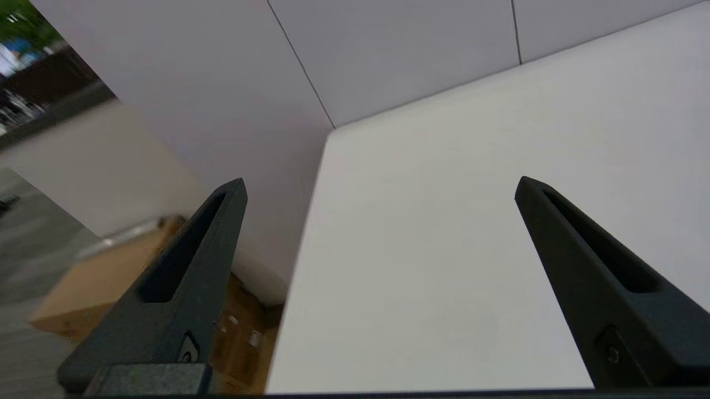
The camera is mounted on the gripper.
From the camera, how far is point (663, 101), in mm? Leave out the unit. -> 476
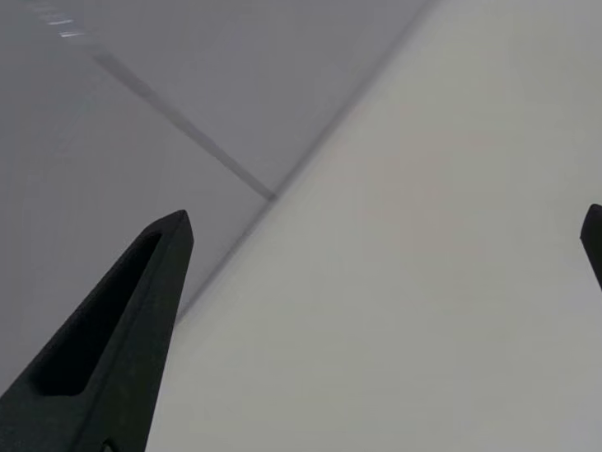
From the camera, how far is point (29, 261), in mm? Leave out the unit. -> 587
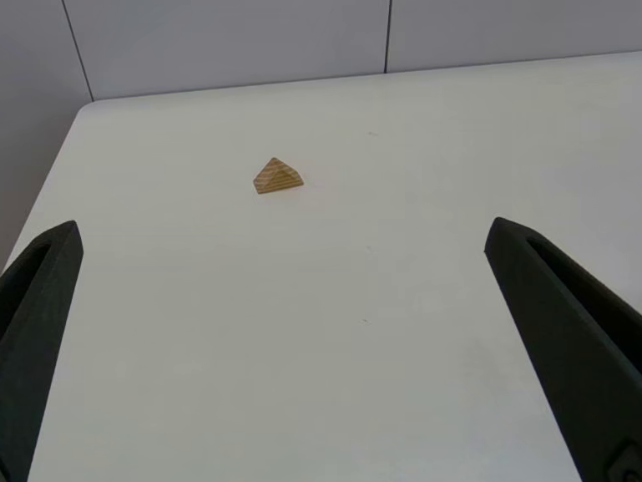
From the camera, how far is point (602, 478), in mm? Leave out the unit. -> 87
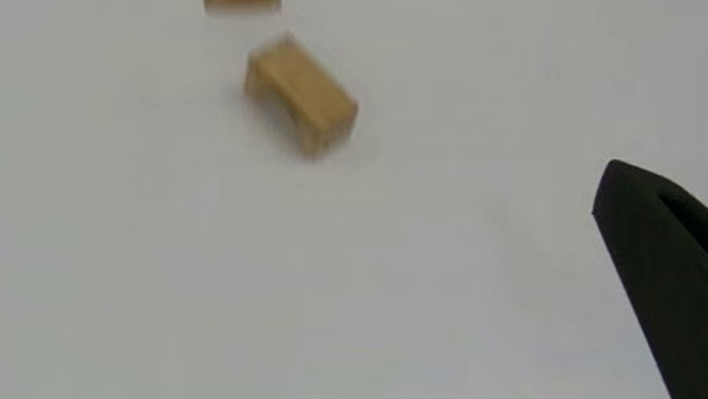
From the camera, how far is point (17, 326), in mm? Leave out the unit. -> 376
